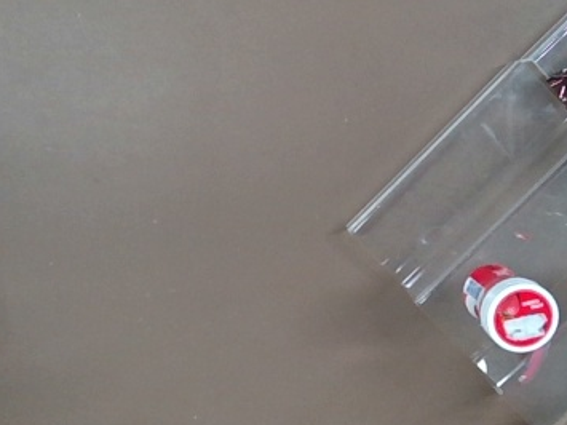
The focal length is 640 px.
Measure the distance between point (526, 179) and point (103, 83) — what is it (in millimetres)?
416

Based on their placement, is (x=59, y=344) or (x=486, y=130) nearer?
(x=486, y=130)

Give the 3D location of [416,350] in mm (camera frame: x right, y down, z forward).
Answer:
(132, 138, 627)

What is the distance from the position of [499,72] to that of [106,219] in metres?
0.40

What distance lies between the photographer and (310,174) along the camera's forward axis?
616 millimetres

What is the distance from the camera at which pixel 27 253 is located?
0.64 metres

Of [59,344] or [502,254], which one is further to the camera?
[59,344]

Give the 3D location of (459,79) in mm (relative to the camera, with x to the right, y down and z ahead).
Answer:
(166, -126, 595)

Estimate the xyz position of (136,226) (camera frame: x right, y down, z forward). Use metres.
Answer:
(-0.145, 0.014, 0.632)

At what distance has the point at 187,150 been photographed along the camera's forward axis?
2.038ft

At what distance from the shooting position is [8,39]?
2.033 feet

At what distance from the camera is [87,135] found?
62.5 centimetres

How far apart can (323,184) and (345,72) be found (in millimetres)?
109

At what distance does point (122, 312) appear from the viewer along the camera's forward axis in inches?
25.29

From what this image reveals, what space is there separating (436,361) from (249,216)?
236 mm

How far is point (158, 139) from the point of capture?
2.039ft

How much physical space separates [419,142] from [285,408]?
0.30 metres

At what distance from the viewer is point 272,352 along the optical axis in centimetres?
63.7

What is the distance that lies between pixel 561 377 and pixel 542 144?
0.718 ft

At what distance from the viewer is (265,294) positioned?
0.63m
